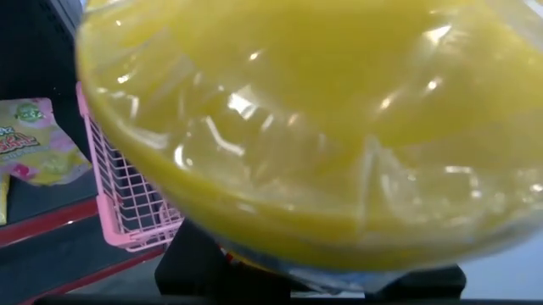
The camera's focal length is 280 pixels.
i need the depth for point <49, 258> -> 0.881 m
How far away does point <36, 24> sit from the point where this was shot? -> 0.570 m
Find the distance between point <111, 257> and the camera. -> 0.907 m
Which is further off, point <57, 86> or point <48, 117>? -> point <57, 86>
